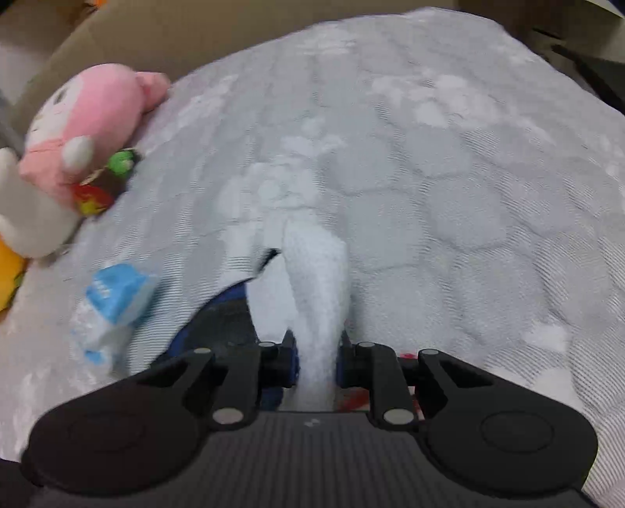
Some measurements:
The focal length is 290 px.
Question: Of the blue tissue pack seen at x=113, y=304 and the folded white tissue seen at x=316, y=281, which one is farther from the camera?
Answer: the blue tissue pack

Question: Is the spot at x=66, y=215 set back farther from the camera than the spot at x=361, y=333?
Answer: yes

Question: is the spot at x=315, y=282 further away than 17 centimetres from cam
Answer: no

